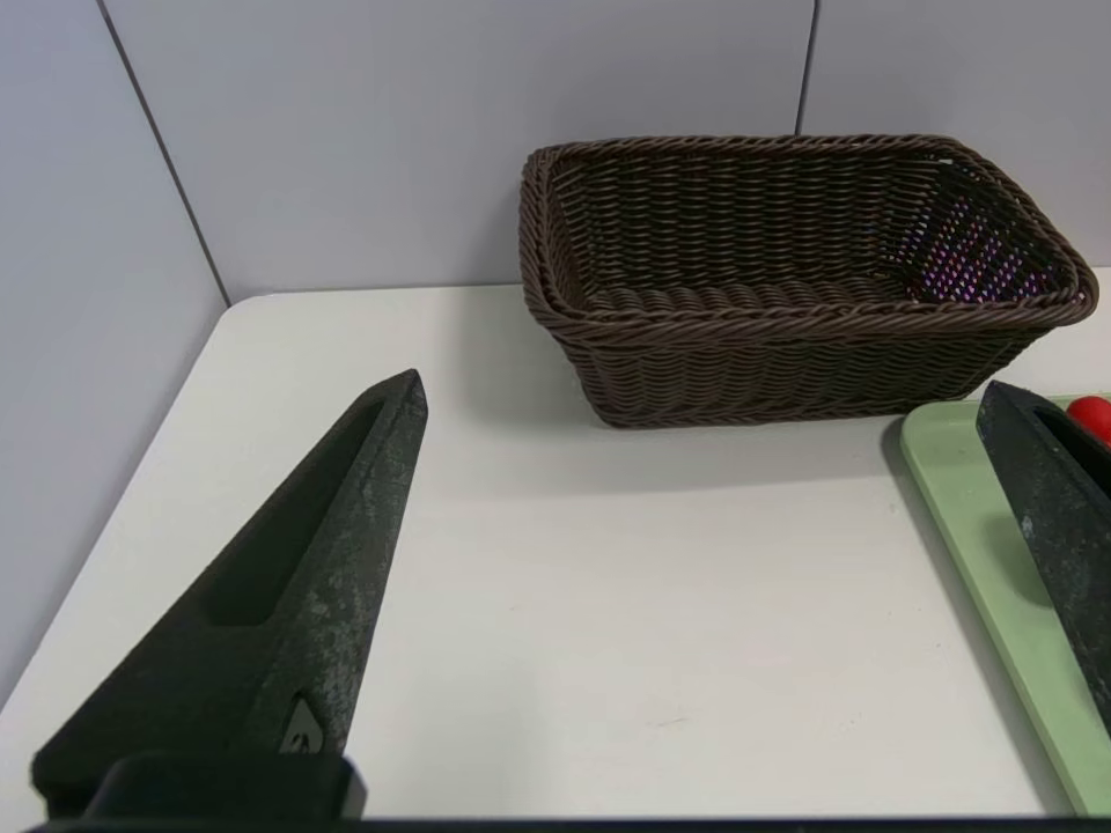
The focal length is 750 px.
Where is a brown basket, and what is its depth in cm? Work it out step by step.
Location: (781, 348)
Endpoints: (522, 287), (1087, 265)
Size in the image = √((1087 - 522)² + (287 - 265)²) = 565 px
Physical size ≈ 29.3 cm
Depth = focal length × physical size / size in the image = 750 × 29.3 / 565 = 38.9 cm
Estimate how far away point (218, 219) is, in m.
0.494
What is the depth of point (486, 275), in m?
0.546
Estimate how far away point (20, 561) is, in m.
0.329
